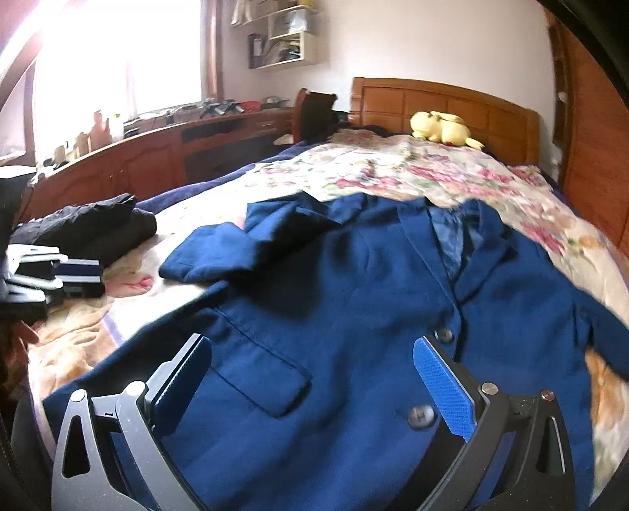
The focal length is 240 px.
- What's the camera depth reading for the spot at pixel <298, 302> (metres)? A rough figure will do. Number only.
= 0.24
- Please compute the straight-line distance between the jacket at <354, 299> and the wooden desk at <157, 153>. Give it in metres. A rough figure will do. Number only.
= 1.09
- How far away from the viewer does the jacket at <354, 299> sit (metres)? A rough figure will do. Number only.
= 0.25
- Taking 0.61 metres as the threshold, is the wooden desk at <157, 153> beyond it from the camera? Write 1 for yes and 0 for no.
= 1
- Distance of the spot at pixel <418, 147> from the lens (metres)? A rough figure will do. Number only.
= 1.07
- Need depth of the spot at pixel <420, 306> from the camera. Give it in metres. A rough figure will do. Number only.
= 0.24
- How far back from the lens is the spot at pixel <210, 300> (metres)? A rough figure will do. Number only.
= 0.22
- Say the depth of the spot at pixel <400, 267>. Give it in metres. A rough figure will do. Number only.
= 0.29
